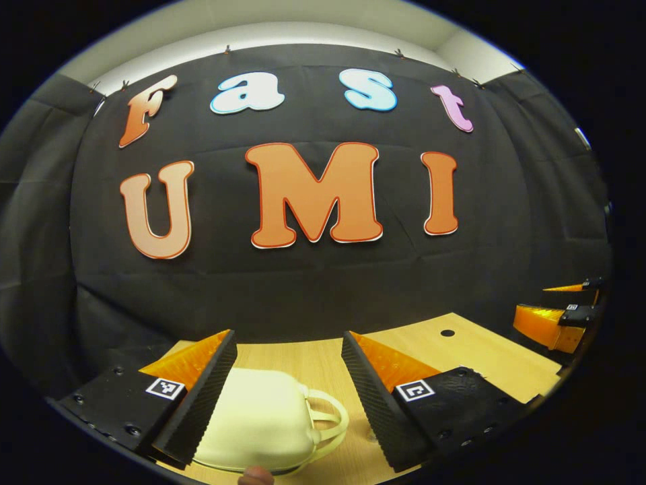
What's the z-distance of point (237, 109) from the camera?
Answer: Close to 21.0 in.
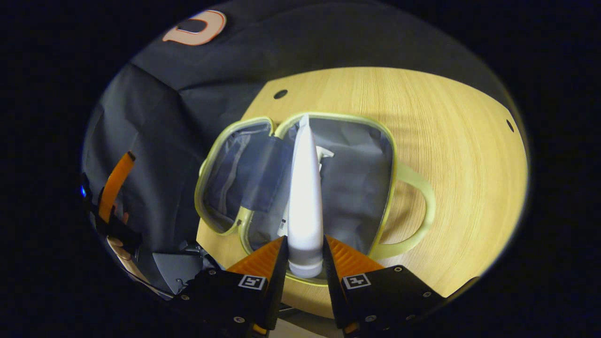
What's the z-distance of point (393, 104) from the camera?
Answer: Close to 11.2 in.
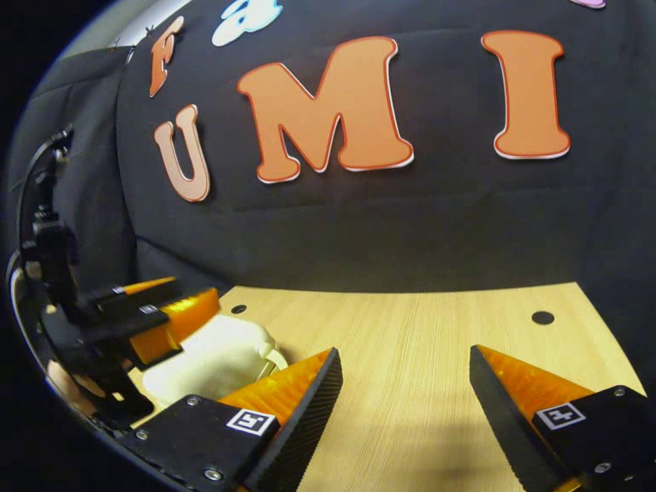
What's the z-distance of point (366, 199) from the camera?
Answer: Close to 22.6 in.
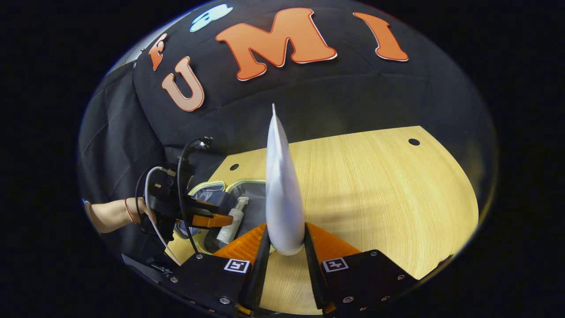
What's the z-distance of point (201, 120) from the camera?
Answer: Close to 23.2 in.
